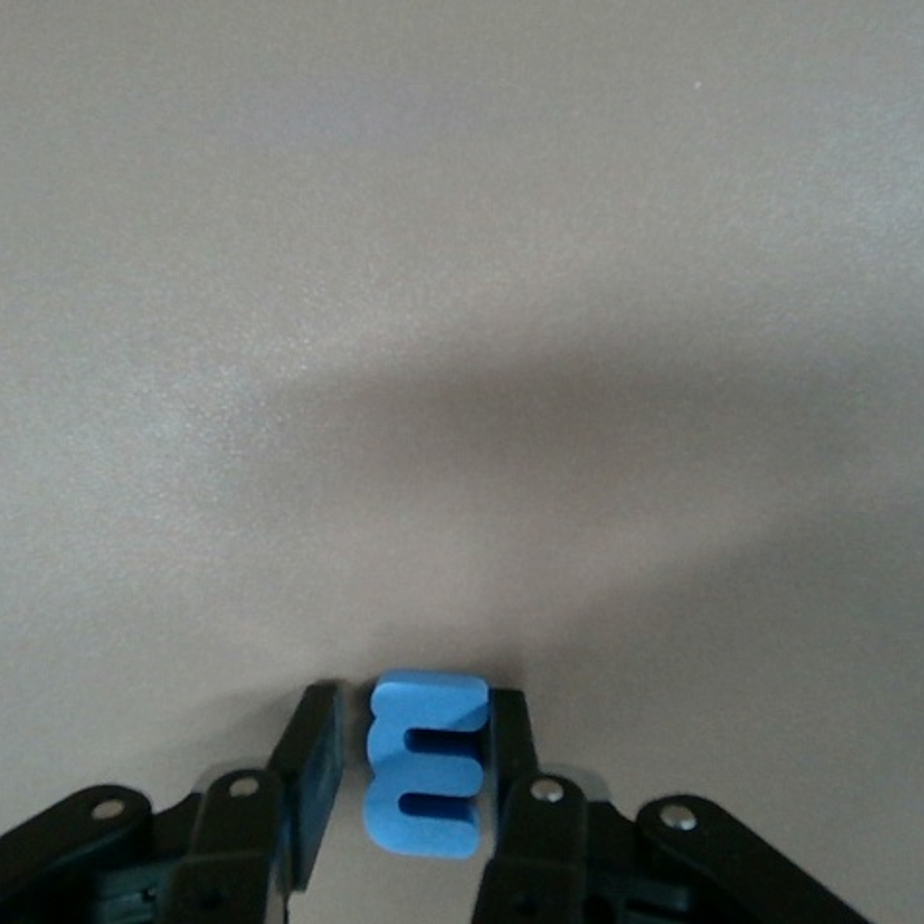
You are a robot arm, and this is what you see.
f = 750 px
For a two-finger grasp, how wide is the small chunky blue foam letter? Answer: 2.3 centimeters
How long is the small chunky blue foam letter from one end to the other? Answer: 3.7 centimeters
